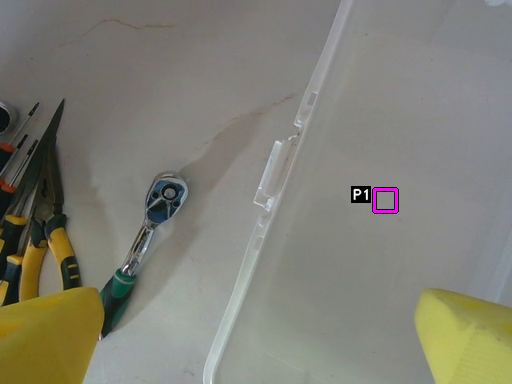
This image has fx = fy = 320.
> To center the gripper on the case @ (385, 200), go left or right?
right
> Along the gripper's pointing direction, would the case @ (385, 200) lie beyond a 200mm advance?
no
